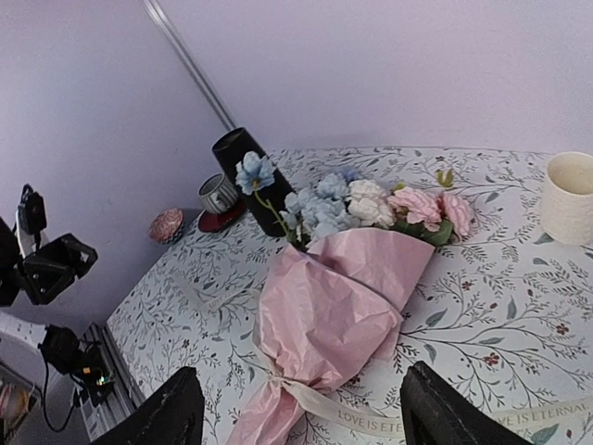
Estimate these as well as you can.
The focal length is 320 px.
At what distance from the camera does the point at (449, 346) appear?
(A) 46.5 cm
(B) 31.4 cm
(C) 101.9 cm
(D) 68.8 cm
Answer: B
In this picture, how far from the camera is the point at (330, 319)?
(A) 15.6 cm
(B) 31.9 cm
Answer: B
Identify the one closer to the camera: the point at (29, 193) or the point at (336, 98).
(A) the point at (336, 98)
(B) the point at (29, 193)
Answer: B
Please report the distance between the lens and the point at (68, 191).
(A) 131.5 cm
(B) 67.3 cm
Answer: B
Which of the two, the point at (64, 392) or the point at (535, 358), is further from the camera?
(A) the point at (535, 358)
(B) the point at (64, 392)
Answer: B
